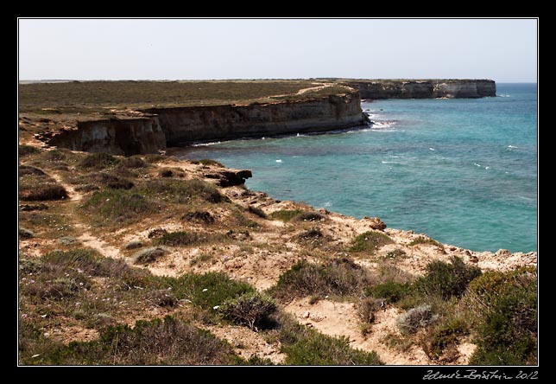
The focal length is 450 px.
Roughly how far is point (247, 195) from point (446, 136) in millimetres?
47197

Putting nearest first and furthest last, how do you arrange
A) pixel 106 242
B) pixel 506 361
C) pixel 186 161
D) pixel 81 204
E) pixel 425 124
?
pixel 506 361 → pixel 106 242 → pixel 81 204 → pixel 186 161 → pixel 425 124

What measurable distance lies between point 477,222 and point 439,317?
19521mm

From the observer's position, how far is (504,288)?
6.98m

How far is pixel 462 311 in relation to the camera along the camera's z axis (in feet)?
23.5

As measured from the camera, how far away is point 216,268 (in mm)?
11469

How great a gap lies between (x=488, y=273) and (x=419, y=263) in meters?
5.55

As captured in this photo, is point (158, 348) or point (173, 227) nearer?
point (158, 348)

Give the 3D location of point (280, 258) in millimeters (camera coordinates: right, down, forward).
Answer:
(56, 1715, 11781)

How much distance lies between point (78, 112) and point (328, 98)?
37.9m

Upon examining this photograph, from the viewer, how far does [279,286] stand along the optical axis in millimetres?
9984

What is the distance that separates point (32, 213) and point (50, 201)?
1850 millimetres

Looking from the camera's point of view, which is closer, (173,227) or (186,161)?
(173,227)

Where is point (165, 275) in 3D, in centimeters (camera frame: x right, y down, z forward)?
(-281, 208, 1133)

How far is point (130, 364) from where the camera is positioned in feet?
19.1

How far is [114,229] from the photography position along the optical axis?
51.0 feet

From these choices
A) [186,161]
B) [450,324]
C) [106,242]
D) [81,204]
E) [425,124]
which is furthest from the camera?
[425,124]

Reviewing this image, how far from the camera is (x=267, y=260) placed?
11602 mm

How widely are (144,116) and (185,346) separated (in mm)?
46105

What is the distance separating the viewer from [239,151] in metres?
51.2

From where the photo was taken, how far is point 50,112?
44250 mm

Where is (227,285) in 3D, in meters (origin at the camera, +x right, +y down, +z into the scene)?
(-1.04, 1.93, 9.34)

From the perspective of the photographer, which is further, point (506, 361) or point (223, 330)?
point (223, 330)
